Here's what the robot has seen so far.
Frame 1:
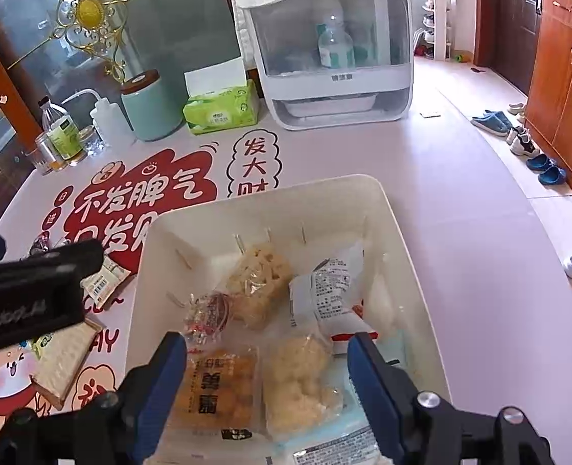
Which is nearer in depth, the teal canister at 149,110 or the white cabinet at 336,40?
white cabinet
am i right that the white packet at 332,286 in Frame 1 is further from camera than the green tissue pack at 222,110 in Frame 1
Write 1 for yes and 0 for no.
0
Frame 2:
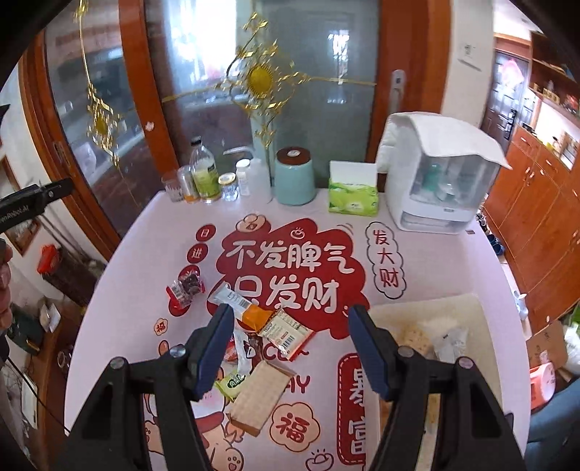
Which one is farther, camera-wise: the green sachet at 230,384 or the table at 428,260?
table
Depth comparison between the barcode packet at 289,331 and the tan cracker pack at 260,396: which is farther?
barcode packet
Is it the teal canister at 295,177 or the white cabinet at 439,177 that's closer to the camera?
white cabinet
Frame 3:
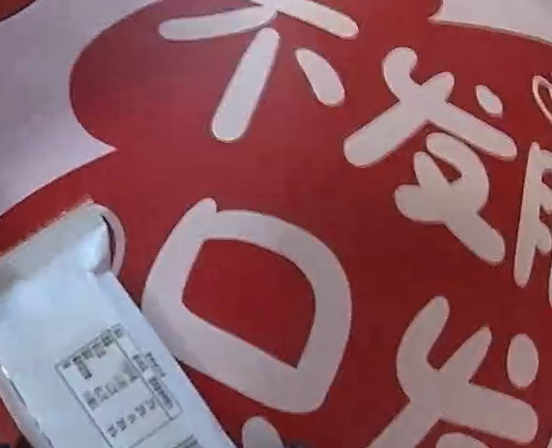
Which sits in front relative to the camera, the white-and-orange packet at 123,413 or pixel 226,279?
white-and-orange packet at 123,413
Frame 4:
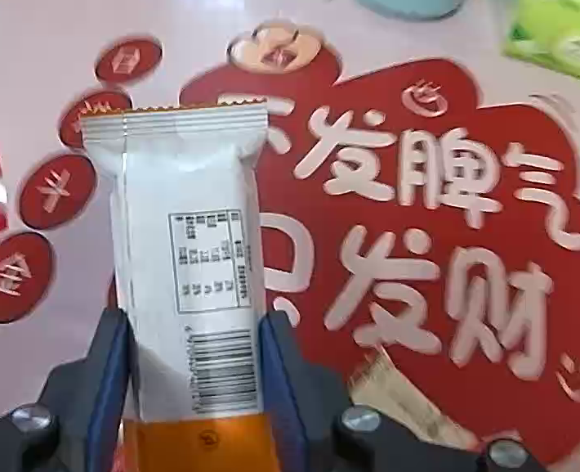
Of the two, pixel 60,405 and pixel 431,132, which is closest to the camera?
pixel 60,405
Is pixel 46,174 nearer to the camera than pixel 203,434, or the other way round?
pixel 203,434
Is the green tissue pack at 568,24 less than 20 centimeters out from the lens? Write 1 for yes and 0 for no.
0
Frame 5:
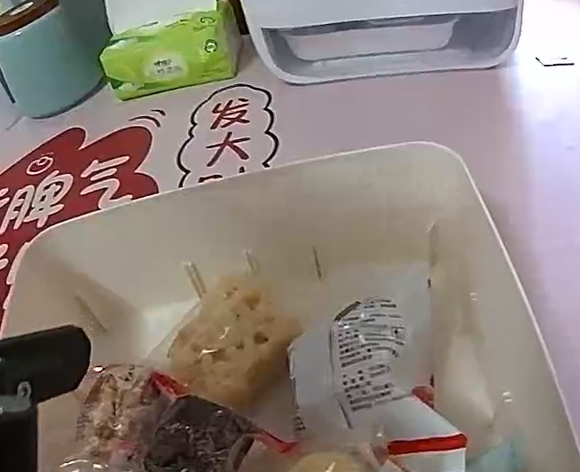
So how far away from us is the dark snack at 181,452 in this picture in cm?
21.2
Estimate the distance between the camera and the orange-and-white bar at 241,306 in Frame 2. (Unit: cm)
39.1
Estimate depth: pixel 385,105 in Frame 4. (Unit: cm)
36.0
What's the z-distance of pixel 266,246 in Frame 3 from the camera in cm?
14.0
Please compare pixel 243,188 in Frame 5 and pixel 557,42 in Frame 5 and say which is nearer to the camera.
pixel 243,188 in Frame 5
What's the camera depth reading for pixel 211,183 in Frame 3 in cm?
14.4
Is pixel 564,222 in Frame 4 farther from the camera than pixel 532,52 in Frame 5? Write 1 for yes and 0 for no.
0
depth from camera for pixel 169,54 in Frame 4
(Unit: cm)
38.1
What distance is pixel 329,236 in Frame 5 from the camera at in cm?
31.2
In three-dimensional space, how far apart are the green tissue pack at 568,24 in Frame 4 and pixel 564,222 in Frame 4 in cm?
18.1
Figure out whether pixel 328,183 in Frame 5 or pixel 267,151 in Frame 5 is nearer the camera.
pixel 328,183 in Frame 5
